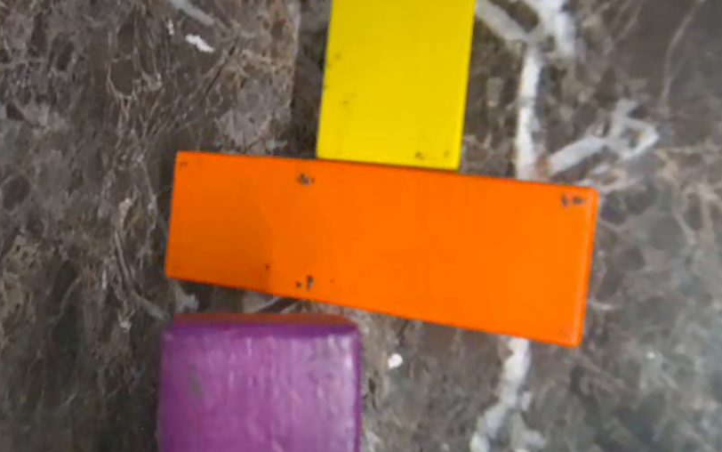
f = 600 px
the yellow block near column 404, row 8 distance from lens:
129 millimetres
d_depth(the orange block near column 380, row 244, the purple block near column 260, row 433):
43 millimetres
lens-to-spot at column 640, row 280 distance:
136 millimetres
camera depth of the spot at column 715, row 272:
134 millimetres
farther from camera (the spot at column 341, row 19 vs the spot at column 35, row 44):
the spot at column 35, row 44
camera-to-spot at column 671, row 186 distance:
135 millimetres
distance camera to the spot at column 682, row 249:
135 millimetres
